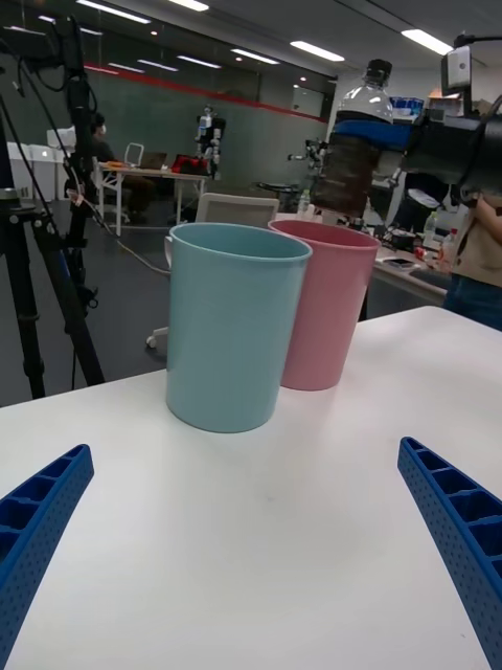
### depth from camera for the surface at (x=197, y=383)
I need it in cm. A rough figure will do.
44 cm

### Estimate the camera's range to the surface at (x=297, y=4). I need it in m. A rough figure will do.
4.28 m

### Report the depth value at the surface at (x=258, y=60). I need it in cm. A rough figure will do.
548 cm

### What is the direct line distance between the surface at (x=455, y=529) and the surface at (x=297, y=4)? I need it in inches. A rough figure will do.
216 in

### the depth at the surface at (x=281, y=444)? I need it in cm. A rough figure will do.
46 cm

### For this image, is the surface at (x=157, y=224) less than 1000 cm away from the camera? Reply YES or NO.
YES

